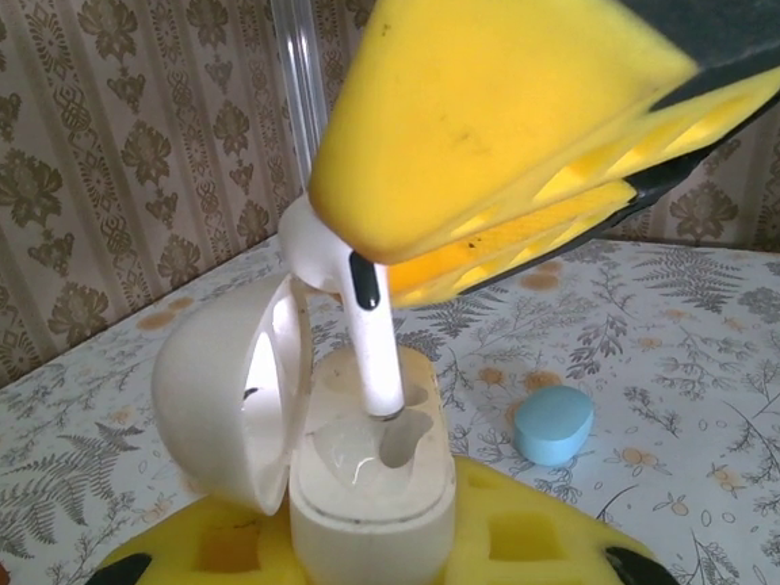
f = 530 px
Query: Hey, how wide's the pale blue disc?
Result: A grasp on the pale blue disc requires a jaw opening of about 4.3 cm.
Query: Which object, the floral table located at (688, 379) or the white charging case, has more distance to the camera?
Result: Between the floral table and the white charging case, the one lying at greater depth is the floral table.
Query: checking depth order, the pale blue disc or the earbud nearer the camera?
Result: When the pale blue disc and the earbud are compared by distance to the camera, the closer is the earbud.
